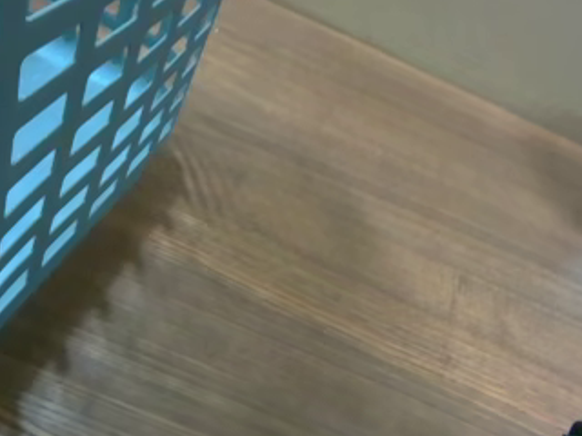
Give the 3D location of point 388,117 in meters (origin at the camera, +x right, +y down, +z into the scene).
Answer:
(0.086, -0.090, 0.538)

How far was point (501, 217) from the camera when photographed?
1.593 ft

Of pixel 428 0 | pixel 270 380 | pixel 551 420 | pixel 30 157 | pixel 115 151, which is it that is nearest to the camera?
pixel 30 157

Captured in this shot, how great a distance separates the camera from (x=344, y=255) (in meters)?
0.391

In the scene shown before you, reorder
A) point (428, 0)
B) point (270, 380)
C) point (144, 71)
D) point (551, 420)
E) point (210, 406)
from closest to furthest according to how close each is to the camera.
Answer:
point (144, 71) < point (210, 406) < point (270, 380) < point (551, 420) < point (428, 0)

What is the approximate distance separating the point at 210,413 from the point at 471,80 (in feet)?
1.565

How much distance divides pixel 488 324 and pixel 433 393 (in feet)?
0.262

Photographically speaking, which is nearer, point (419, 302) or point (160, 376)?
point (160, 376)

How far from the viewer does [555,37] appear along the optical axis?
581 mm

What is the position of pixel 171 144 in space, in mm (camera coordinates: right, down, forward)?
(-83, -51, 412)

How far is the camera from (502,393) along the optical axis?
13.87 inches

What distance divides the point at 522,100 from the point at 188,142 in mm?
380

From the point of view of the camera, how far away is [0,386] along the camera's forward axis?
256 millimetres

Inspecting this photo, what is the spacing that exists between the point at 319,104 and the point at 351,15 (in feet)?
0.526

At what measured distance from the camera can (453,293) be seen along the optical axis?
400 millimetres

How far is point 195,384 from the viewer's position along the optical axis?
289 millimetres

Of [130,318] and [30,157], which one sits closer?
[30,157]

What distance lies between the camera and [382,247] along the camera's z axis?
40.9 cm

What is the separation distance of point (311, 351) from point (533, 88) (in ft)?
1.395

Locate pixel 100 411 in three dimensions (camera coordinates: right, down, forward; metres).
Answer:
(-0.087, 0.089, 0.263)

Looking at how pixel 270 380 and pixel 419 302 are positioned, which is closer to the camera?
pixel 270 380

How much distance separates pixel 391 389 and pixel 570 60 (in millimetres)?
421

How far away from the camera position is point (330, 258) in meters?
0.385
